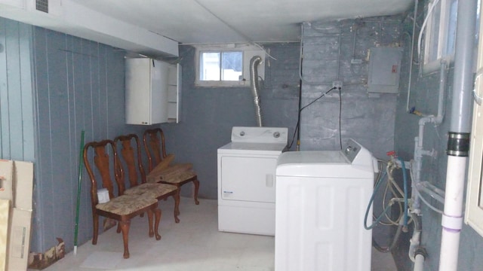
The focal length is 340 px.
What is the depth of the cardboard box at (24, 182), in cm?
263.3
